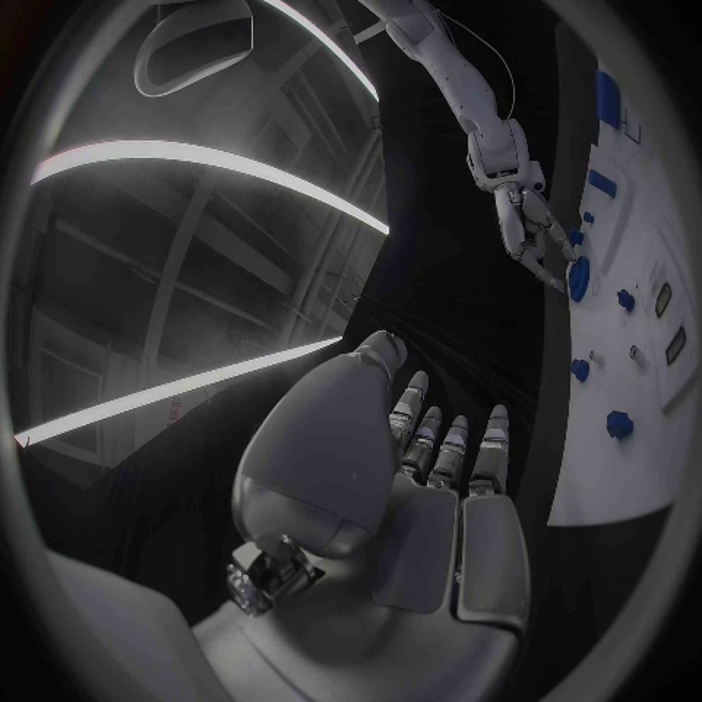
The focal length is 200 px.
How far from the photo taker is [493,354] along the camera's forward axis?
943mm

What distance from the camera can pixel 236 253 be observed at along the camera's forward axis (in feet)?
6.12

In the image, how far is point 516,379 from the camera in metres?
0.83

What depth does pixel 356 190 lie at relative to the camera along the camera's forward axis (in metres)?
2.87

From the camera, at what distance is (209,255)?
1.68 meters

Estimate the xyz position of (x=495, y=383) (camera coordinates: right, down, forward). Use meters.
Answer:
(0.696, 0.127, 0.854)

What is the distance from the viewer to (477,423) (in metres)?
0.76

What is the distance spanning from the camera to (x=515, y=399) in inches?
30.48

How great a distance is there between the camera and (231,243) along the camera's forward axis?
5.878ft

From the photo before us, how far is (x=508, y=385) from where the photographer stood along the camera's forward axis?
2.744ft
